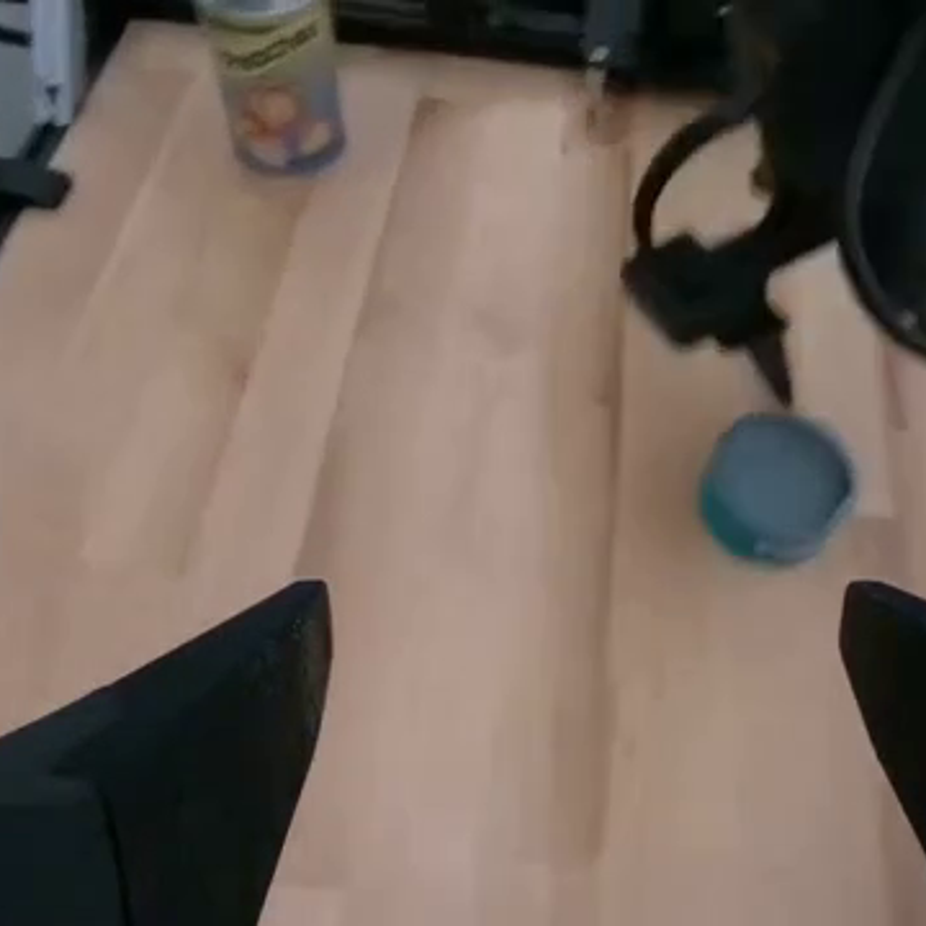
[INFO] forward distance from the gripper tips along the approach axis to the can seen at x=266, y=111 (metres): 0.394
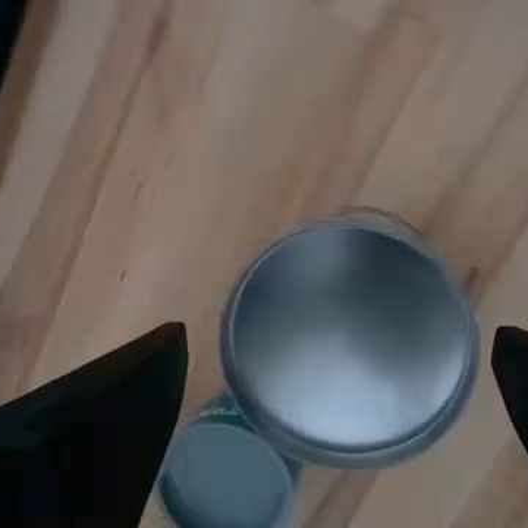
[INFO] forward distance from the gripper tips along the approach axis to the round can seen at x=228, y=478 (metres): 0.070
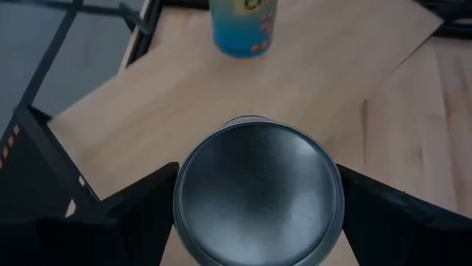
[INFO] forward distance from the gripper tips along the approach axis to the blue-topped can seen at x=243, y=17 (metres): 0.135
